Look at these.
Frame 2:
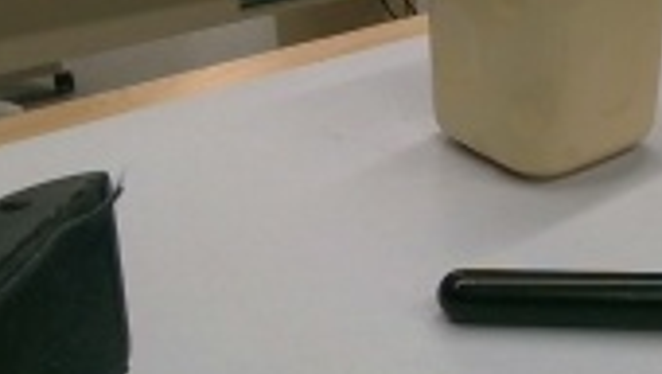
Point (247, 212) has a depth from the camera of 14 inches.
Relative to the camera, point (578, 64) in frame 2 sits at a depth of 13 inches.
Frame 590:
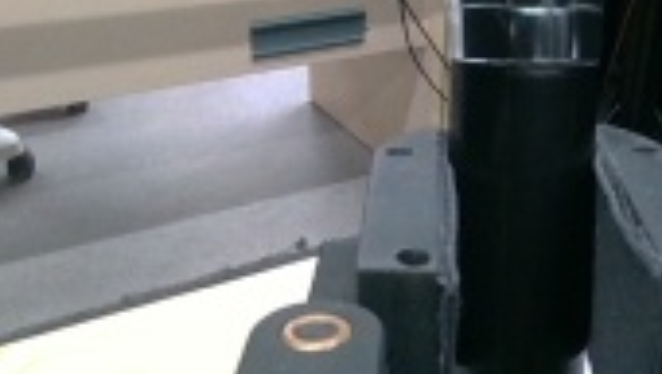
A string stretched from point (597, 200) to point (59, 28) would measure 51 inches.
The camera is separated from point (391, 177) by 4 inches.
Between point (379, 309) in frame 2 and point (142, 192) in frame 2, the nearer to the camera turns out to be point (379, 309) in frame 2.
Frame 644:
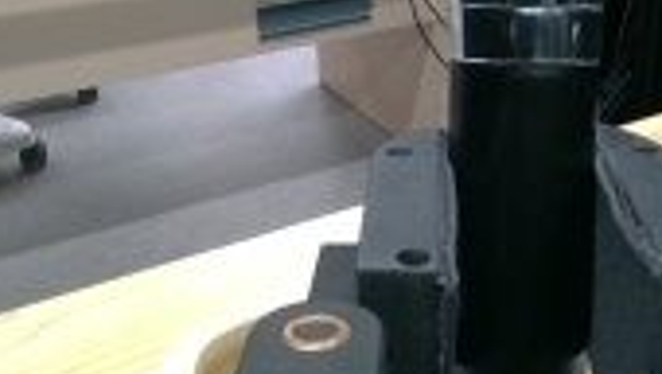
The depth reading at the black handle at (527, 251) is 4 inches.
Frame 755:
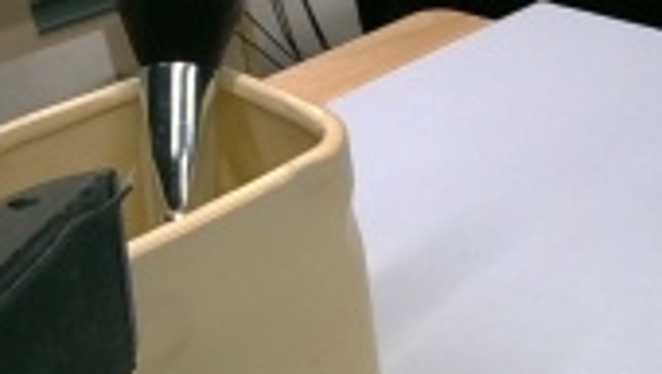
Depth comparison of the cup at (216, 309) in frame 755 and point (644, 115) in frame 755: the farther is point (644, 115) in frame 755.
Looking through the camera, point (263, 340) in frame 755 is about 8 inches away.
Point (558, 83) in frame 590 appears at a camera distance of 4 inches.
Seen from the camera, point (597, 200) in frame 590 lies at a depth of 4 inches.
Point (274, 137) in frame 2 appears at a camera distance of 16 inches.
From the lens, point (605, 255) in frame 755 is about 13 inches away.
